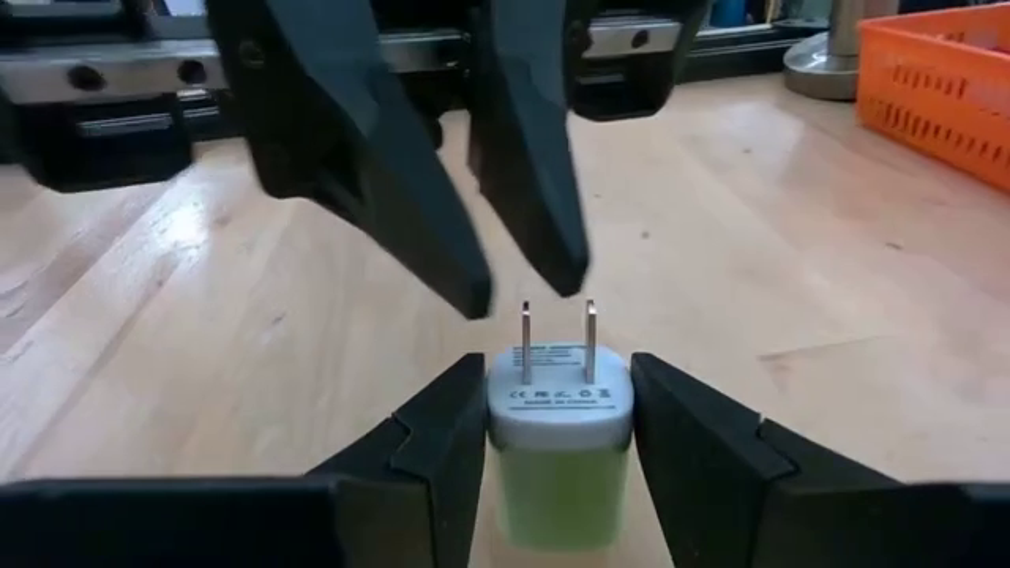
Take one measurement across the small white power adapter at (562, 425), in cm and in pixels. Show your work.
Real size: about 2.6 cm
Opposite edges: (489, 429), (631, 423)
Size in pixels = sqrt((631 - 489)^2 + (429 - 423)^2) = 142 px
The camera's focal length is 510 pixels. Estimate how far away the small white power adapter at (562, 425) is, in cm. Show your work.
Depth = focal length * real size / size in pixels = 510 * 2.6 / 142 = 9.3 cm
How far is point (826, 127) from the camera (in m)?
0.327
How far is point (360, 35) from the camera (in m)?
0.098
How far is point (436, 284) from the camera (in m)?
0.091
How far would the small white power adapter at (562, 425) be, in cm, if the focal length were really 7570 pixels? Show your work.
Depth = focal length * real size / size in pixels = 7570 * 2.6 / 142 = 138.6 cm
